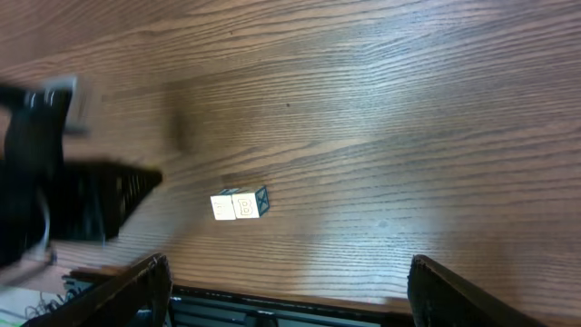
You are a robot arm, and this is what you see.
> Hey, how wide's the whitish block located at (251, 196)?
Around 0.042 metres across.
